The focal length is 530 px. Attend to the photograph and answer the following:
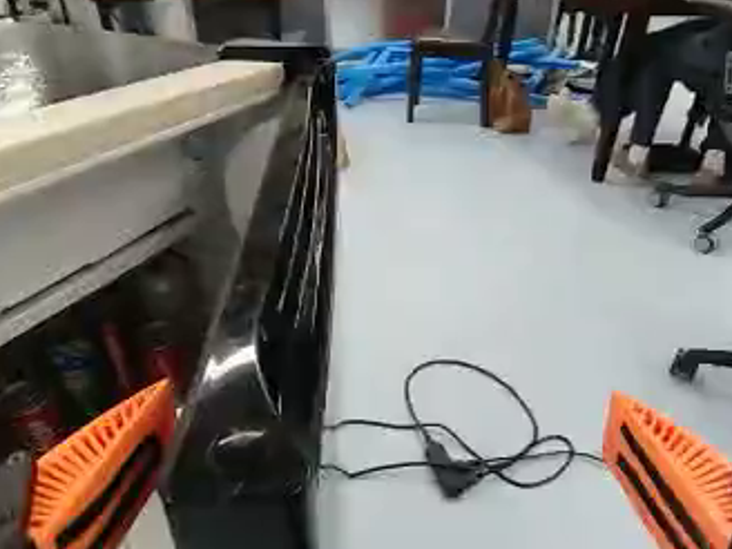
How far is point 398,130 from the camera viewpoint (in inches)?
114.33

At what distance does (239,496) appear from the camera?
131mm

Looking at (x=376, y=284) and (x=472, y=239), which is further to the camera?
(x=472, y=239)

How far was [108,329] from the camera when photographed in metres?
0.64

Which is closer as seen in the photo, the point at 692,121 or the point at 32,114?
the point at 32,114

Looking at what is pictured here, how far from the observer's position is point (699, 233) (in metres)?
1.82

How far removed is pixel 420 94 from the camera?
133.94 inches

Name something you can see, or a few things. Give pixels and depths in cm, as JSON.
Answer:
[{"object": "open fridge door", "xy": [253, 442], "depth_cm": 13.5}]

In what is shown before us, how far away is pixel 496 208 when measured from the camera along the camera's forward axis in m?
2.09

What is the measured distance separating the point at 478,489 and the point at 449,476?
6.0cm

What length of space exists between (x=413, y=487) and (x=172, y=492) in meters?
0.95

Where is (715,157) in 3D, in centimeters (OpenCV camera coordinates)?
(154.8, -51.8, 229.1)

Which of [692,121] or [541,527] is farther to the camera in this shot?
[692,121]

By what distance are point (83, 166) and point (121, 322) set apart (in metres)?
0.35

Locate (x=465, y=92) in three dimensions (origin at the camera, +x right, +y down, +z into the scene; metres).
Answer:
(0.633, -1.150, 3.383)

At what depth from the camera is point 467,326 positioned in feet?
4.70

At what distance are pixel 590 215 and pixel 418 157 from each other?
34.16 inches

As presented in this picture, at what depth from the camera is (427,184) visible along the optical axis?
227.6 cm
